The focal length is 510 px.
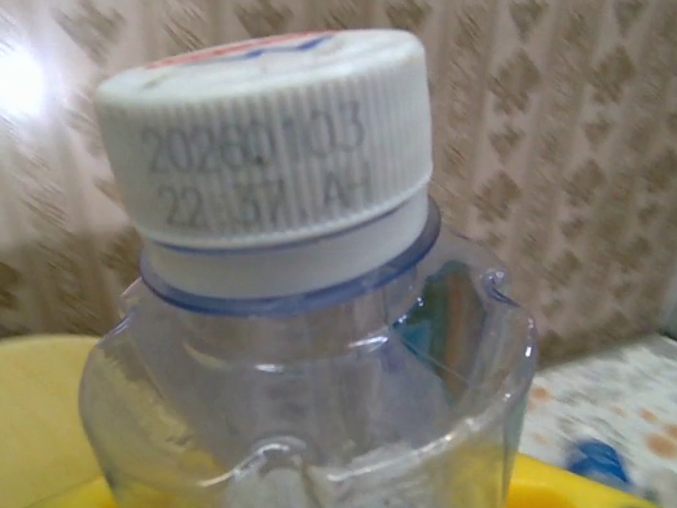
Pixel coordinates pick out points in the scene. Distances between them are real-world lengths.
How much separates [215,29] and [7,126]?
0.621ft

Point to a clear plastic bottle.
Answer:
[295, 403]

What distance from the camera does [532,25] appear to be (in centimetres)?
54.7

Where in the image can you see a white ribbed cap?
(269, 131)

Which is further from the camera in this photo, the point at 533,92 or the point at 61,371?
the point at 533,92

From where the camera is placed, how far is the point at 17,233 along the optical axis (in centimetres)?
44.4

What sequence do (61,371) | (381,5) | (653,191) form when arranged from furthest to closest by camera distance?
1. (653,191)
2. (381,5)
3. (61,371)

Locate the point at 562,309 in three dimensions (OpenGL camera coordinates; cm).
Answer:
(34.6, -8.6, -78.4)

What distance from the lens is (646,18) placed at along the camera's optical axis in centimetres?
59.9

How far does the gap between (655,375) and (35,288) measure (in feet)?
2.80

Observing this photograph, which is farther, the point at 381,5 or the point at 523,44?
the point at 523,44

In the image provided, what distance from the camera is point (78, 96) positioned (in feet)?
1.36

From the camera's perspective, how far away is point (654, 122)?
67.8cm

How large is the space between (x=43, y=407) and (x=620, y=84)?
708mm

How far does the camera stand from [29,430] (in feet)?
1.29

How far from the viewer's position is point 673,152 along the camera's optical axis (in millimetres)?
718

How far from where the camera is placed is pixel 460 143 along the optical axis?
0.58 m

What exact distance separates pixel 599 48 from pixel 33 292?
0.66m

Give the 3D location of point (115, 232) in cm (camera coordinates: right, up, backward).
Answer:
(-21.4, 2.0, -47.7)
